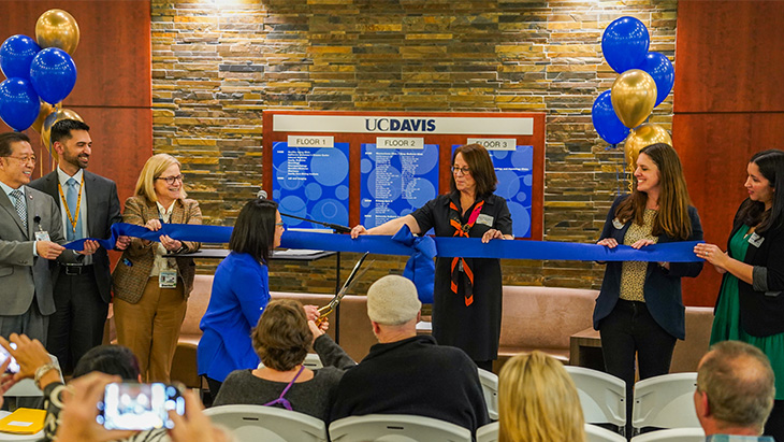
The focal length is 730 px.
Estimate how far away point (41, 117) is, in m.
5.86
